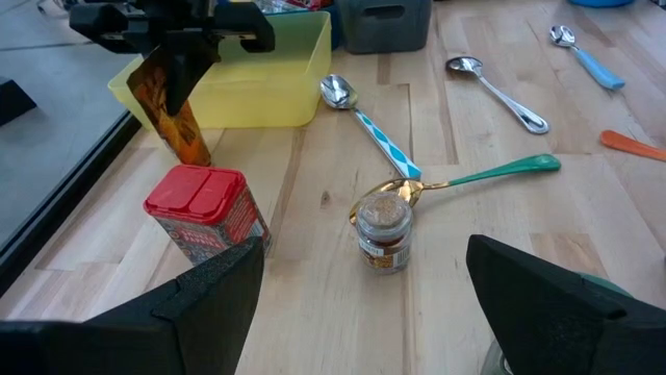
> Give me the range from the camera to point (278, 77). In cm, please. Leave out the unit.
49.4
> Give me the range from the camera to point (293, 28). In cm, please. Leave out the unit.
49.3
> Give me the range from the camera to point (53, 303). In cm, please. Leave out the unit.
28.2
> Give me the range from the camera to point (515, 305). In cm, please. Leave out the unit.
8.3
> Give me the range from the camera to point (206, 75). In cm, please. Leave out the unit.
53.1
